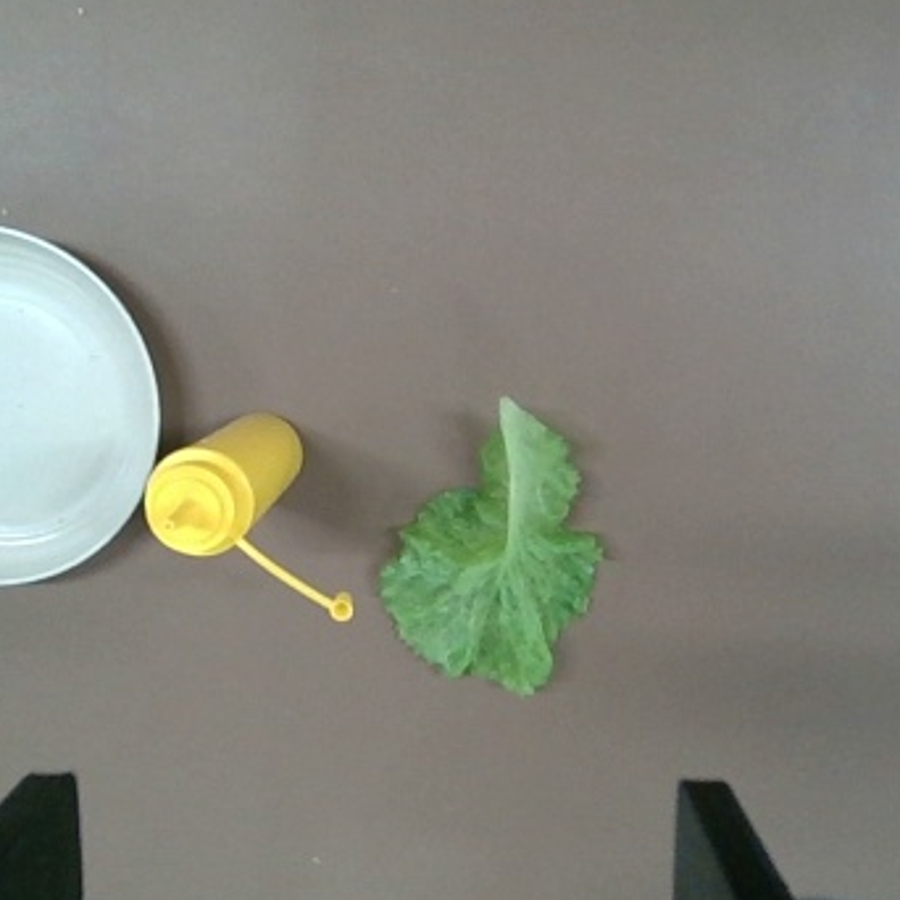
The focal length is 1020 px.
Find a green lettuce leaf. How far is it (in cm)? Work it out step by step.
Location: (490, 575)
Opposite edges: (432, 664), (573, 467)
Size in pixels = sqrt((573 - 432)**2 + (664 - 467)**2) = 242 px
Real size ~ 14.0 cm
Depth = focal length * real size / size in pixels = 1020 * 14.0 / 242 = 59.0 cm
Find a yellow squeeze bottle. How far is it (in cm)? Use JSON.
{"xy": [217, 488], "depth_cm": 42.5}
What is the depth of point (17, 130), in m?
0.553
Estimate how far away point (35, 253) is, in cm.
54.7
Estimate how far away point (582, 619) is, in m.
0.586
